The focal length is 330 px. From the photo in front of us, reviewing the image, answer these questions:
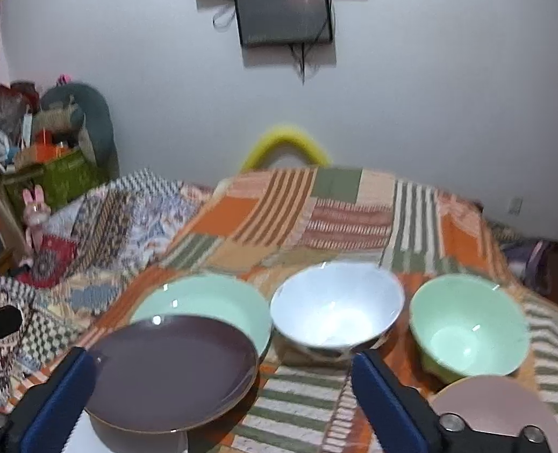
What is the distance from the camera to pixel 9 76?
1.47 m

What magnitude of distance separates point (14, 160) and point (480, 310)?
5.801 feet

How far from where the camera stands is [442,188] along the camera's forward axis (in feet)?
5.05

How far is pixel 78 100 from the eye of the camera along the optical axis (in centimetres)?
141.8

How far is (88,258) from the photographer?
2.751 ft

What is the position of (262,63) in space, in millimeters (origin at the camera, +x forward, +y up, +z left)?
(1395, 746, 50)

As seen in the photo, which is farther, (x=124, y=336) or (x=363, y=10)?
(x=363, y=10)

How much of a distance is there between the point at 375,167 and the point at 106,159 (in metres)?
1.36

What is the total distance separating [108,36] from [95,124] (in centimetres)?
49.9

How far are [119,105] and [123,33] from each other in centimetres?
40.1

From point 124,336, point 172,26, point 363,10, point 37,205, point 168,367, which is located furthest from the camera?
point 172,26

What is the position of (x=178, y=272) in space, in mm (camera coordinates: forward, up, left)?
(592, -84, 186)

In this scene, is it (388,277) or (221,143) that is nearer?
(388,277)

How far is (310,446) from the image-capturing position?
240 millimetres

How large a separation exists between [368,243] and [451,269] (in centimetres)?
17.5

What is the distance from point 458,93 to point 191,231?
4.488ft

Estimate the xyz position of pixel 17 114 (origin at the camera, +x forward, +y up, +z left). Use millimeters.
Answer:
(1369, 698, 1416)

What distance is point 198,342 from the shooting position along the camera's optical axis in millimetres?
347

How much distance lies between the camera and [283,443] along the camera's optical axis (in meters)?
0.25

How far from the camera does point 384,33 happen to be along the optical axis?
1.25 m

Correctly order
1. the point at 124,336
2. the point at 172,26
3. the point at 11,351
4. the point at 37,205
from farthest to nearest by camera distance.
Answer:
1. the point at 172,26
2. the point at 37,205
3. the point at 11,351
4. the point at 124,336

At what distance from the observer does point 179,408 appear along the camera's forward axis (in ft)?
0.86

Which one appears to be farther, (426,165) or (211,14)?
(426,165)
